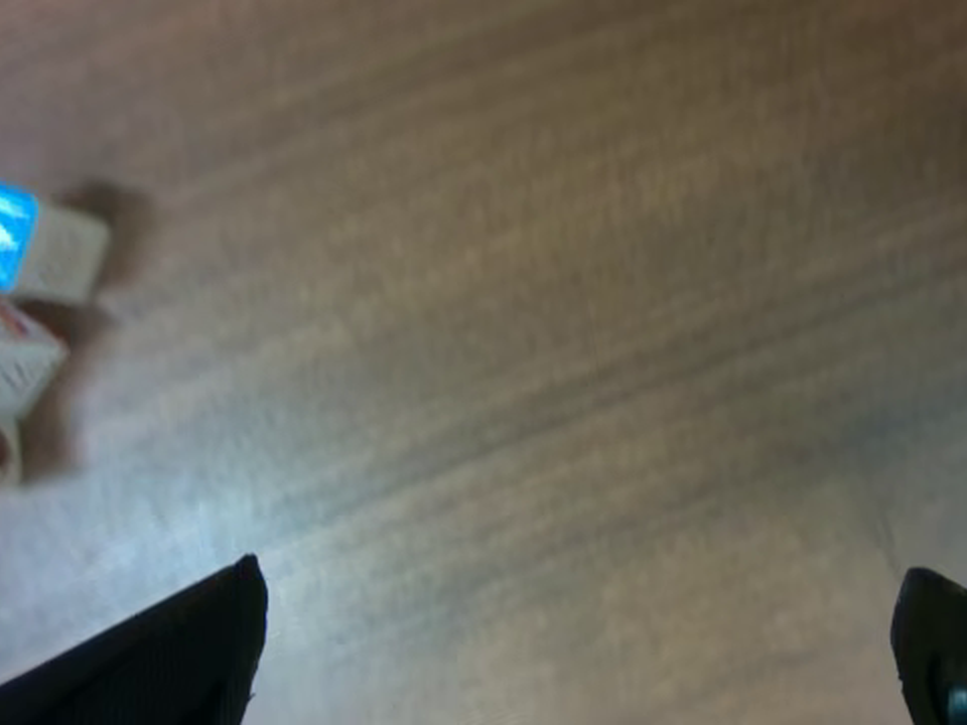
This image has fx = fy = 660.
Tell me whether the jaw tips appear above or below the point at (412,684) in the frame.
above
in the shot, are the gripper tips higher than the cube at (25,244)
no
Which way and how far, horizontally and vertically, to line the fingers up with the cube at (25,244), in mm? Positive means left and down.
+175, -20
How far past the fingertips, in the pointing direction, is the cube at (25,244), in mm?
127
